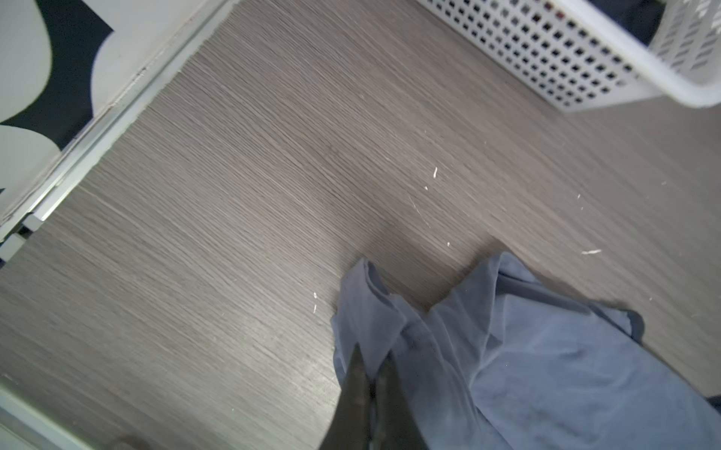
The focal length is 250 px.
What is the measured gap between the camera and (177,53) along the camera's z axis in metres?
0.233

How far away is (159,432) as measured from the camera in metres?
0.202

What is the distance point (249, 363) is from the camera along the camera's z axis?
0.215m

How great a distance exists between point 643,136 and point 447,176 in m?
0.244

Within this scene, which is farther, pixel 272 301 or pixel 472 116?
pixel 472 116

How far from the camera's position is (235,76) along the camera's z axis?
23.6 centimetres

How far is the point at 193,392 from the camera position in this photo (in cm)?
20.8

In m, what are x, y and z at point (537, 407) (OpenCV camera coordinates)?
(0.163, 0.171, 0.241)

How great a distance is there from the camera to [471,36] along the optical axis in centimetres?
25.4

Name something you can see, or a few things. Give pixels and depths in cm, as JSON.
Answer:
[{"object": "white perforated basket", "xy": [584, 66], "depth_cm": 20.5}]

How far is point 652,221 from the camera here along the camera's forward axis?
279mm

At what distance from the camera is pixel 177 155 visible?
223 mm

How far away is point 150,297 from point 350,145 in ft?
0.691

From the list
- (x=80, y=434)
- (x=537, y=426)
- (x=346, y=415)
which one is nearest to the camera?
(x=346, y=415)

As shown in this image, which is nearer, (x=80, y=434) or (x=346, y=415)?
(x=346, y=415)

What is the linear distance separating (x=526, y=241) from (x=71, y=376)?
0.410m

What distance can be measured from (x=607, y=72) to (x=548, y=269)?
168 millimetres

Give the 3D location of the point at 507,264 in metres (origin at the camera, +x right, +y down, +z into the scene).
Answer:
(0.136, 0.042, 0.243)
